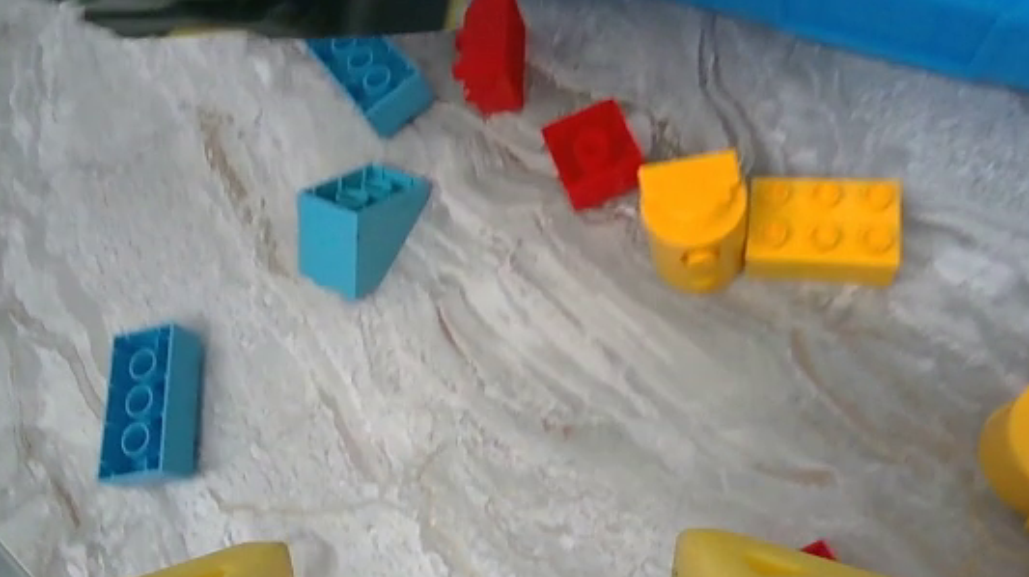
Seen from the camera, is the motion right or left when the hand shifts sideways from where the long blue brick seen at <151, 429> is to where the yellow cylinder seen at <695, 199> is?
right
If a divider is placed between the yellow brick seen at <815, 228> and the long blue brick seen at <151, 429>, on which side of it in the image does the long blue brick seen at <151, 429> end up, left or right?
left
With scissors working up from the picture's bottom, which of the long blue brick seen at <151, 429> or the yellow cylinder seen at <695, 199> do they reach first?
the long blue brick
